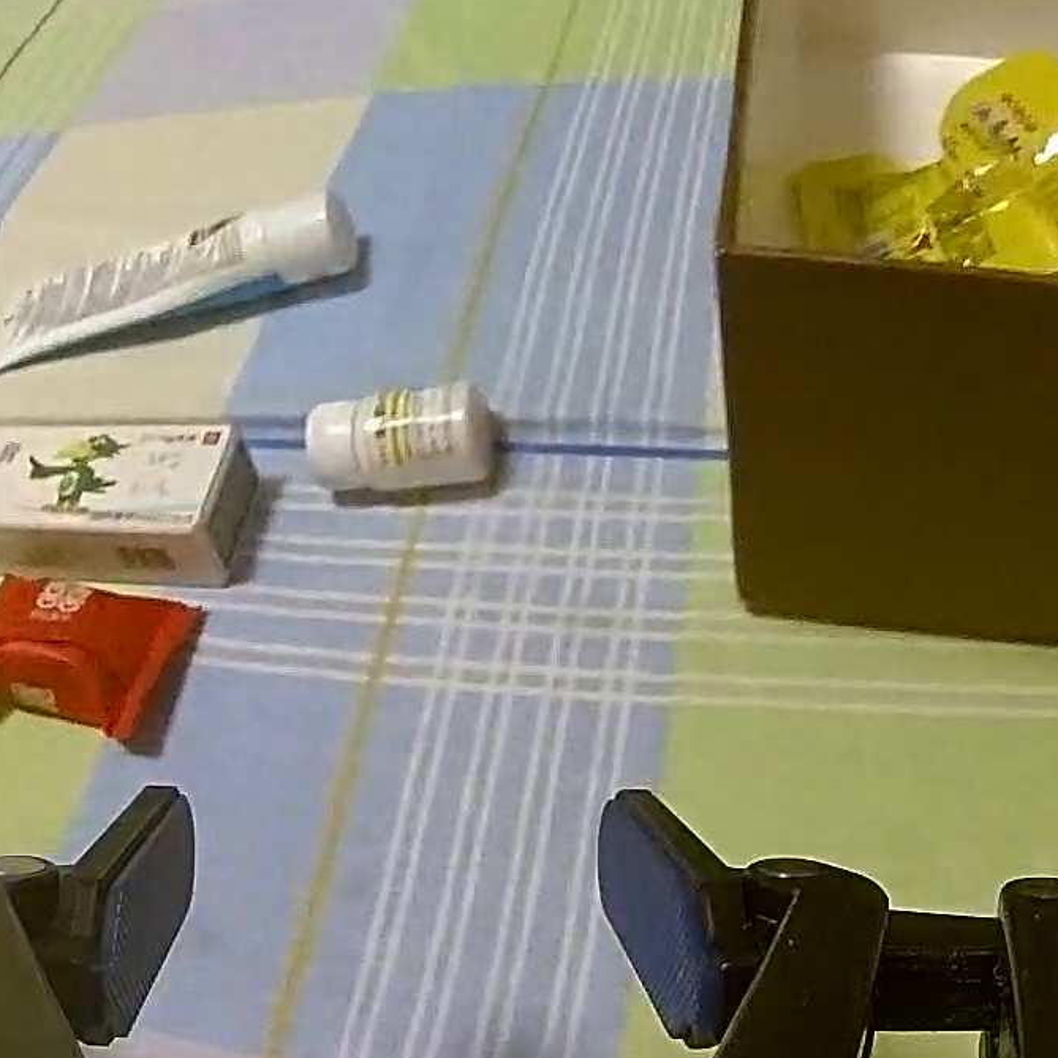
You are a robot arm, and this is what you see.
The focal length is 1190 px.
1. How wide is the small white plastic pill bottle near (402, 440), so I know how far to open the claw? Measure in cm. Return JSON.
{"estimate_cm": 2.7}
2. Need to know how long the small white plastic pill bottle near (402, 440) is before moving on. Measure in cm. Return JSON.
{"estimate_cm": 5.3}
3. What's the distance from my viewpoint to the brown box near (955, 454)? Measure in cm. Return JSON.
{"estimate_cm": 21.4}
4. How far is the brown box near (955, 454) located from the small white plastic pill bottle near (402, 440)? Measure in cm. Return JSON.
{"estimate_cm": 15.3}
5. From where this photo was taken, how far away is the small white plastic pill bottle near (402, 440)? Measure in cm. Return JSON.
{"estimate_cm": 32.2}
